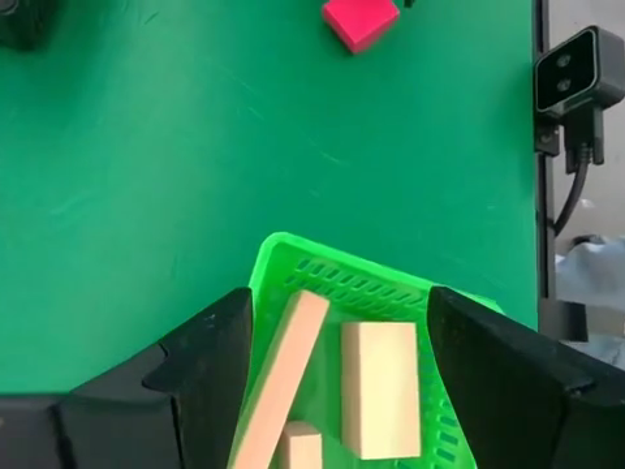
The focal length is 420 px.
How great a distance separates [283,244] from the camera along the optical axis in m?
0.162

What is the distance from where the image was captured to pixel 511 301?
246 millimetres

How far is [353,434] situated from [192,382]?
143mm

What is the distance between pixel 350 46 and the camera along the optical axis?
24.4cm

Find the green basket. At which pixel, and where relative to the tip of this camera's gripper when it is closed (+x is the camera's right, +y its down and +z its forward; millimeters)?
(311, 254), offset (-8, -12, 57)

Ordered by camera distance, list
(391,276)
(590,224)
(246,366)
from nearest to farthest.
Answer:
(246,366) < (391,276) < (590,224)

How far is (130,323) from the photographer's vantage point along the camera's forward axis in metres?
0.193

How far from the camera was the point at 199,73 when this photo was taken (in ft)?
0.751

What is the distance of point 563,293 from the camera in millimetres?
286

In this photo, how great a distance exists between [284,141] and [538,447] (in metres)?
0.195

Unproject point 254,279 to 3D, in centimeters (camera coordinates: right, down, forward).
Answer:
(-2.2, 1.7, 15.6)

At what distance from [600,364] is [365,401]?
125 mm

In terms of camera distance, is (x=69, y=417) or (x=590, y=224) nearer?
(x=69, y=417)

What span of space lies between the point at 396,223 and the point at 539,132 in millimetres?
128

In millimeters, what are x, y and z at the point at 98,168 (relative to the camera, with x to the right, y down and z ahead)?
(-105, -32, 204)

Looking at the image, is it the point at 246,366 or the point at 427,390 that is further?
the point at 427,390

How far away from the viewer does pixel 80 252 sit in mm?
194

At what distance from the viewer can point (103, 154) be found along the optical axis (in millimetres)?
206
